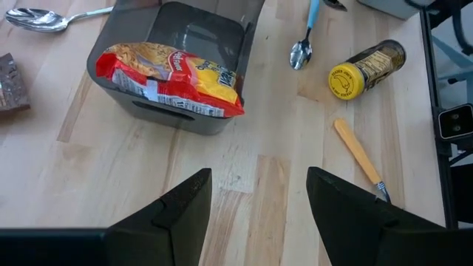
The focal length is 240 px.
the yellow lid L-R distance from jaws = Right by 12.8 centimeters
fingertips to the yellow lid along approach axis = 22.2 centimeters
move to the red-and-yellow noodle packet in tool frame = Left by 7.0 centimeters, up by 3.8 centimeters and forward by 8.9 centimeters
